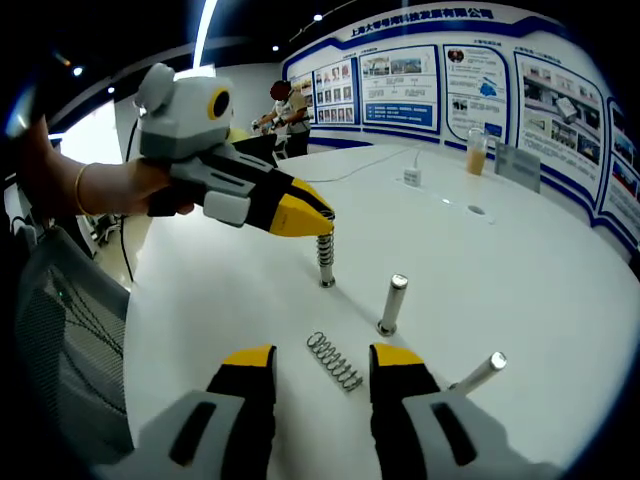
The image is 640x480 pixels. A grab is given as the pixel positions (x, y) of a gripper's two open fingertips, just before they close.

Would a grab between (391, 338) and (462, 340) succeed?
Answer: No

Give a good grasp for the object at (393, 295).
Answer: [[356, 306], [426, 310]]

